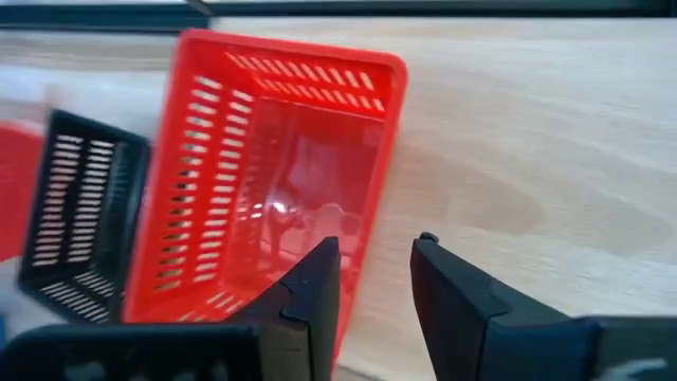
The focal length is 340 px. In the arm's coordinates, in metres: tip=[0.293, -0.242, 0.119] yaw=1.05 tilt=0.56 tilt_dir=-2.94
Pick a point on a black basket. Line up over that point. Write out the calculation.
Black basket: at (79, 216)
Where the gripper would land: (422, 233)
Offset right in the picture ≈ -0.308 m
Offset up in the picture ≈ 0.007 m
Picture right, in the arm's axes = (cos(yaw), sin(yaw)) = (cos(1.05), sin(1.05)) = (0.498, 0.867)
Picture up, in the arm's axes = (-sin(yaw), cos(yaw)) = (-0.867, 0.498)
Move = offset right × picture right + offset up × picture up = -0.308 × (0.498, 0.867) + 0.007 × (-0.867, 0.498) = (-0.159, -0.264) m
New position = tip + move = (0.293, -0.242) + (-0.159, -0.264) = (0.134, -0.506) m
Distance to move = √((-0.159)² + (-0.264)²) = 0.308 m
Lined up before moving (within 0.02 m)? 0.308 ≥ 0.02, so no
